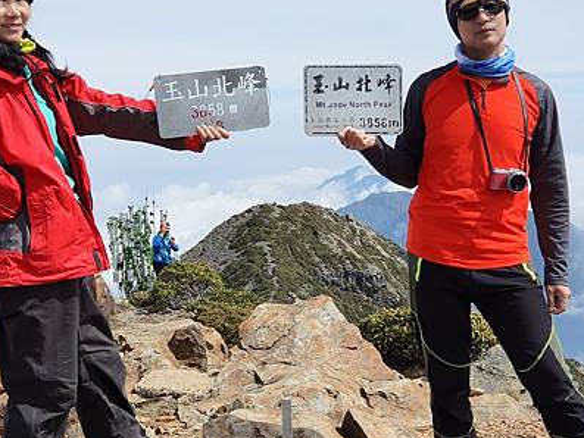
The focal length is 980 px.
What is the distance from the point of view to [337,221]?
39160 millimetres

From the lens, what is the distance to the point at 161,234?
23.7m

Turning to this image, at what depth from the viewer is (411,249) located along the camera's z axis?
523 centimetres

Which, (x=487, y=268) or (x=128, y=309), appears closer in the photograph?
(x=487, y=268)

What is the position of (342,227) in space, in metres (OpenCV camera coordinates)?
(1.98, 0.32, 38.59)

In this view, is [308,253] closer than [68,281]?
No

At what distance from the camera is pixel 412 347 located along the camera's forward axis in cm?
1303

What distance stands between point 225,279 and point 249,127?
893 inches

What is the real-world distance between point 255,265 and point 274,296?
12.9ft

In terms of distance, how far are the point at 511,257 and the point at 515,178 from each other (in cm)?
42

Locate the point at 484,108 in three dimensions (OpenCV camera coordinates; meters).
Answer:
(1.00, -0.58, 5.05)

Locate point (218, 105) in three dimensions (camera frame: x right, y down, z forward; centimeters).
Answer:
(-42, -65, 561)

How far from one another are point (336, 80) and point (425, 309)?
1407 millimetres

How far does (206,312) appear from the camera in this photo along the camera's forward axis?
13881 millimetres

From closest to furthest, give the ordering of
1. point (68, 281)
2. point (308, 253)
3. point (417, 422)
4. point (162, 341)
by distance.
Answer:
point (68, 281), point (417, 422), point (162, 341), point (308, 253)

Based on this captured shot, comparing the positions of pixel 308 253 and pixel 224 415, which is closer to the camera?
pixel 224 415

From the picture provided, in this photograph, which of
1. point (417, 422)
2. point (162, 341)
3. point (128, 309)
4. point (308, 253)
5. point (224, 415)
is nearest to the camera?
point (224, 415)

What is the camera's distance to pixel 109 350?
212 inches

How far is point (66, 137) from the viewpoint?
4977mm

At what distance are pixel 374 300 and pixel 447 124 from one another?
28.4 m

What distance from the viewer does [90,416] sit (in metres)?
5.41

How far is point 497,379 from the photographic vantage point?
13574 mm

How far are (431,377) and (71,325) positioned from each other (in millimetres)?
1955
